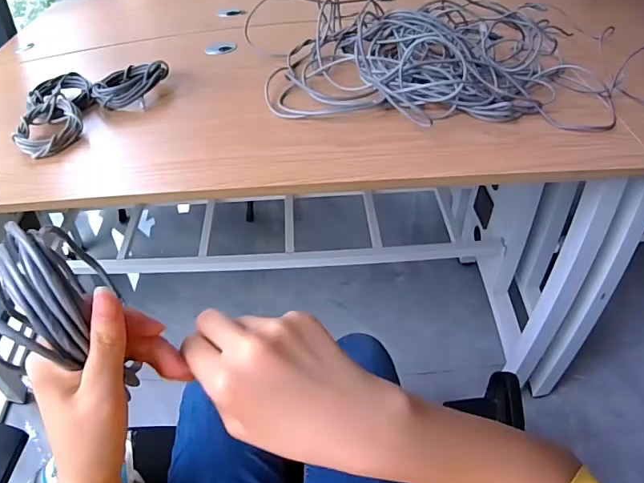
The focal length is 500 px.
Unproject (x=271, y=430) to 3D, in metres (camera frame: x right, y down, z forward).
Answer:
(-0.020, 0.090, 0.222)

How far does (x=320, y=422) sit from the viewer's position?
223mm

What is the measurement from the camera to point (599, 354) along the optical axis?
1.12 metres

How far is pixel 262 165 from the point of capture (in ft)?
2.10

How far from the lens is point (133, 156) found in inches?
26.42

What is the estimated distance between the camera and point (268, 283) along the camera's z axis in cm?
148.2

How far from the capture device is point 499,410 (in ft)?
1.80

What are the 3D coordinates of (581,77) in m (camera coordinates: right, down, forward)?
(0.538, -0.304, 0.852)

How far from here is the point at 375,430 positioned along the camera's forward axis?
0.23 metres

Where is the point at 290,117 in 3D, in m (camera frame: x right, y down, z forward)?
(-0.044, -0.185, 0.726)

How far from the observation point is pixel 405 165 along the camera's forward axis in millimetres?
640

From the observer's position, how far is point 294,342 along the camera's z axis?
9.24 inches
